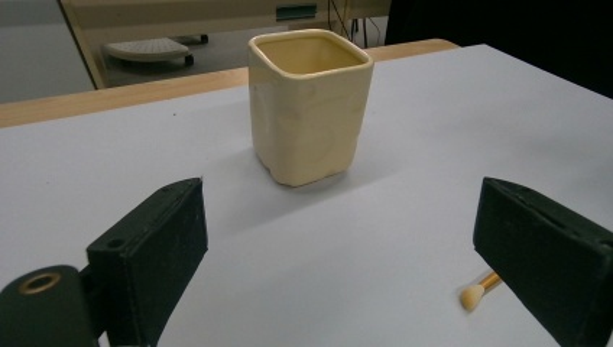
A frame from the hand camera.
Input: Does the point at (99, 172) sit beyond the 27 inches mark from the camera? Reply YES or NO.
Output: NO
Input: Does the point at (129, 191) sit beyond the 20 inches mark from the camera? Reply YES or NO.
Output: NO
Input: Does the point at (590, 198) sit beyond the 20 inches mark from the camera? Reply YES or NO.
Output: NO
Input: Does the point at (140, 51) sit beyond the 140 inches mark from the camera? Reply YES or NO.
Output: NO
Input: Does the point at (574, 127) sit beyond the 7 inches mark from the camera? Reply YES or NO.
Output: YES
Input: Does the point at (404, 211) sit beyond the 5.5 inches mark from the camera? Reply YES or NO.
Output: YES
